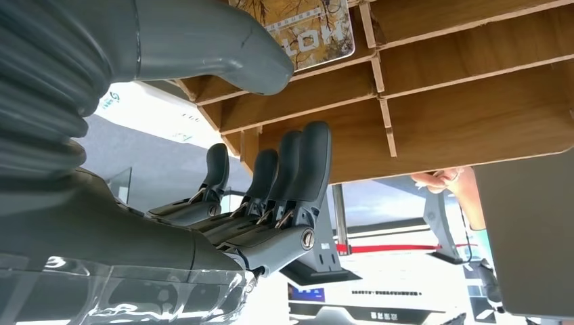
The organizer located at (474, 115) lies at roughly 196 millimetres from the camera.
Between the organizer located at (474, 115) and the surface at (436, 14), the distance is 91 millimetres.
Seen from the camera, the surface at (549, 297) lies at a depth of 218 millimetres.
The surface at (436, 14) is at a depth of 135 millimetres.
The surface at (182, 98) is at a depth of 309 millimetres.
